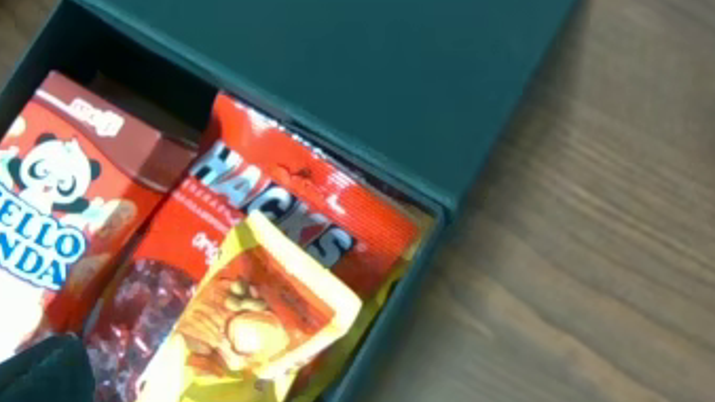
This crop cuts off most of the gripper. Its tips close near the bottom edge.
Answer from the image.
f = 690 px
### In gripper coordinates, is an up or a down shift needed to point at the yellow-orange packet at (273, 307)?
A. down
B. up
A.

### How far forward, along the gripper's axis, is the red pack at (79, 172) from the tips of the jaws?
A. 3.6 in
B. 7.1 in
B.

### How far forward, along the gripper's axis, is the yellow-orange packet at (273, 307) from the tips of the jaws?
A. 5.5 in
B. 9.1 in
A.

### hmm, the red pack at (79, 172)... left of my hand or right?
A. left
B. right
A.

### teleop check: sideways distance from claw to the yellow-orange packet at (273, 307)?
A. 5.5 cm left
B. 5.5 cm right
A.

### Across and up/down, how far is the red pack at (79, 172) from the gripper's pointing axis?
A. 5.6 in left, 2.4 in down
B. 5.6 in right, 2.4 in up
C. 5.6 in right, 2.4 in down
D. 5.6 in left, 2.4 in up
A.

